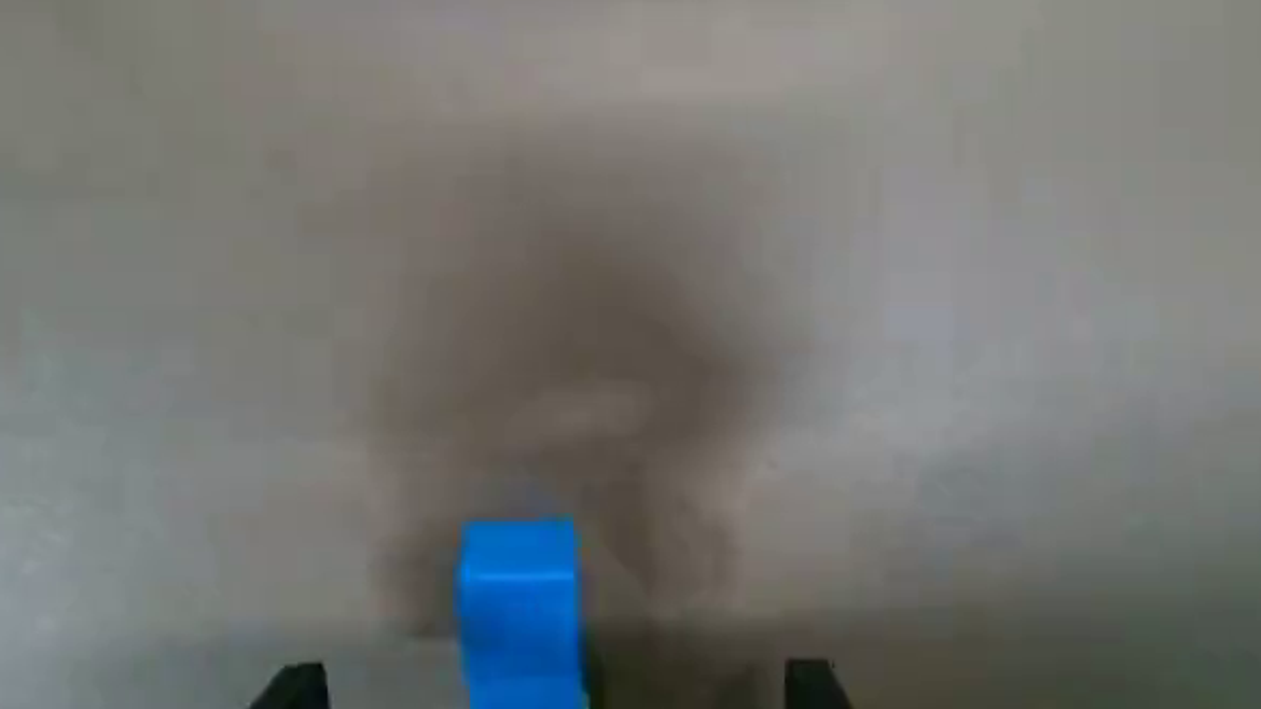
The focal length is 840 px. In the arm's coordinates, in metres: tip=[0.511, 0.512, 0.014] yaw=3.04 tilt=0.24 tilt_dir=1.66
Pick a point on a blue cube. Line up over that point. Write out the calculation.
Blue cube: at (516, 613)
Where the gripper would land: (564, 670)
Offset right in the image: about -0.007 m
Offset up in the image: about 0.026 m
Image right, in the arm's axes = (cos(yaw), sin(yaw)) = (cos(3.04), sin(3.04)) = (-0.995, 0.101)
Image up, in the arm's axes = (-sin(yaw), cos(yaw)) = (-0.101, -0.995)
Move = offset right * image right + offset up * image up = -0.007 * (-0.995, 0.101) + 0.026 * (-0.101, -0.995) = (0.004, -0.027) m
Target = tip + move = (0.511, 0.512) + (0.004, -0.027) = (0.515, 0.485) m
Distance to move = sqrt(0.004^2 + (-0.027)^2) = 0.027 m
Lined up before moving (within 0.02 m)? 0.027 >= 0.02, so no
